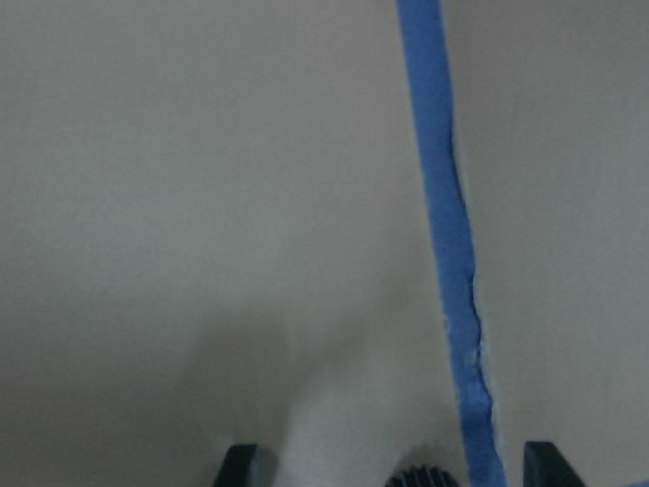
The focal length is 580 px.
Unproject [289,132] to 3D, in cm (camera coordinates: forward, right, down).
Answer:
(13.7, -0.8, -2.6)

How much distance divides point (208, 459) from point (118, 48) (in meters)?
0.10

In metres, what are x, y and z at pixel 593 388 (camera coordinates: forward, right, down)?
(0.152, 0.072, 0.039)

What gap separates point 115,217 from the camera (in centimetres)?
13.8

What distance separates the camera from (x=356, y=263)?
0.14 m

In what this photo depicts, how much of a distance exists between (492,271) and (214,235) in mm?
69

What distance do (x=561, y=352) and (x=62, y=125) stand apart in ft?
0.44

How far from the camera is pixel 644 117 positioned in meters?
0.14

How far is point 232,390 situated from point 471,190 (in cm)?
7.7

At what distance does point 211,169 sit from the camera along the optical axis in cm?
13.7

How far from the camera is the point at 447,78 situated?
13.6 cm

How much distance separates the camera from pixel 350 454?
151 millimetres

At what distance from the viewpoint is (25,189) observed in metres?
0.14

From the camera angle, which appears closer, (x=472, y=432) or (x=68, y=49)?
(x=68, y=49)

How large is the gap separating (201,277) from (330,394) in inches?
1.73

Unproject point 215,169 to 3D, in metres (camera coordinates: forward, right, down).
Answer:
(0.137, -0.025, -0.017)

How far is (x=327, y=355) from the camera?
146mm

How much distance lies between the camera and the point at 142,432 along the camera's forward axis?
147mm

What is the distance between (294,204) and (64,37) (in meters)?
0.06
